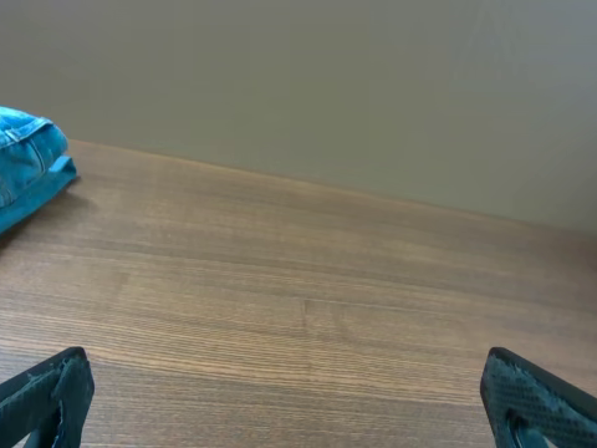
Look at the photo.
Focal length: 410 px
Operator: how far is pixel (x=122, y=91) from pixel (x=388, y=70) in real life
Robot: Approximately 357 mm
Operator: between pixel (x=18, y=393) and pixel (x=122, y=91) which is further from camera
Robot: Pixel (x=122, y=91)
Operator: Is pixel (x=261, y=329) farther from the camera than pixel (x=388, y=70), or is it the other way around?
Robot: Pixel (x=388, y=70)
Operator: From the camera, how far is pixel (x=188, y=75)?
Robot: Approximately 528 mm
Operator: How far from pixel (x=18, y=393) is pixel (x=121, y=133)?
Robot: Approximately 557 mm
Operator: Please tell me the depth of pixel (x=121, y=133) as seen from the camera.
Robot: Approximately 564 mm
